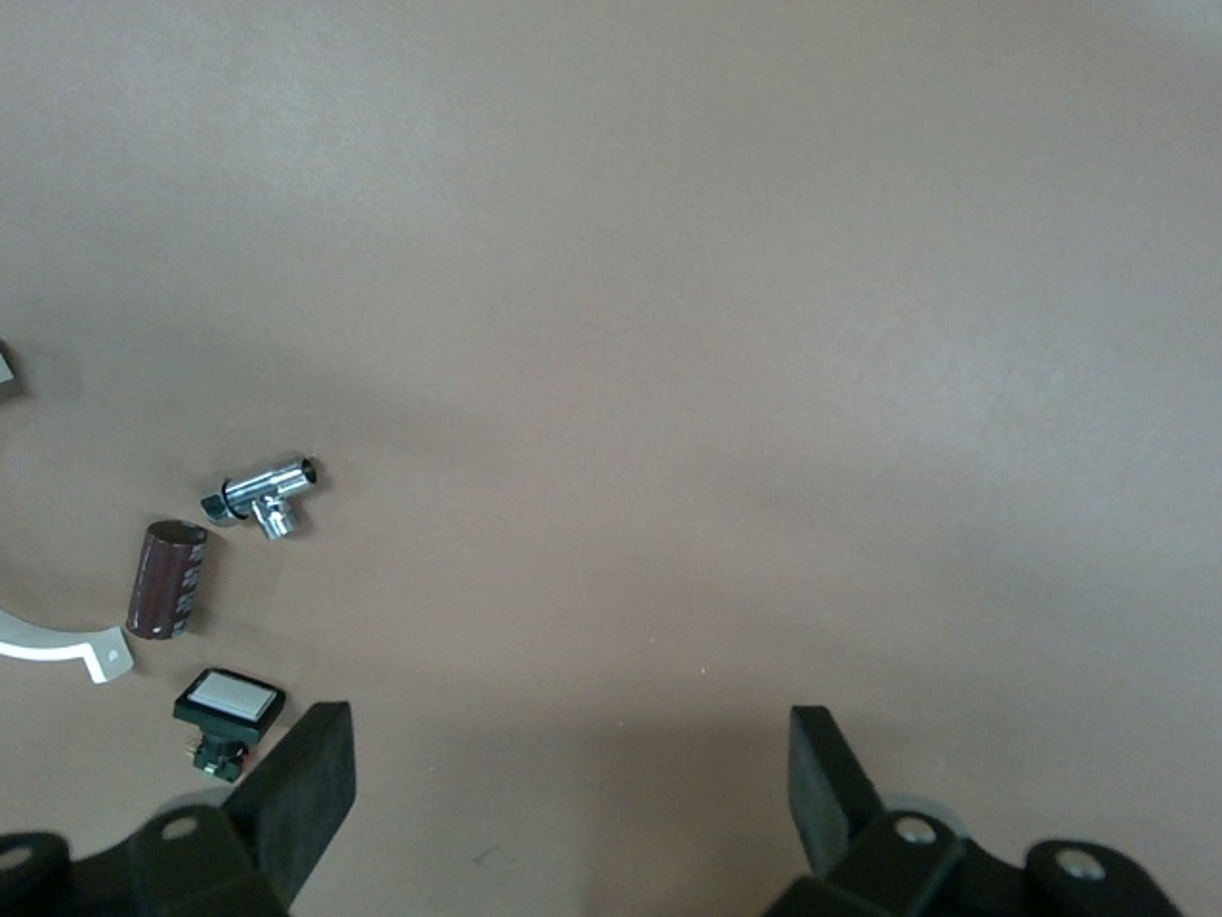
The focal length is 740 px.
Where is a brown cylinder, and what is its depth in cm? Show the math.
Location: (172, 553)
Edges: (152, 638), (179, 520)
Apparent size = √((179 − 152)² + (638 − 520)²) = 121 px
Actual size ≈ 6.6 cm
Distance from the camera = focal length × actual size / apparent size = 740 × 6.6 / 121 = 40.4 cm
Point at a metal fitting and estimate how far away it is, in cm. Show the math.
Location: (260, 495)
Edges: (254, 474), (275, 538)
Apparent size = √((275 − 254)² + (538 − 474)²) = 67 px
Actual size ≈ 3.6 cm
Distance from the camera = focal length × actual size / apparent size = 740 × 3.6 / 67 = 39.8 cm
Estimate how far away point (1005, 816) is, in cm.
45.6
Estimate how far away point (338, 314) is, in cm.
39.4
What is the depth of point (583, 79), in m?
0.369
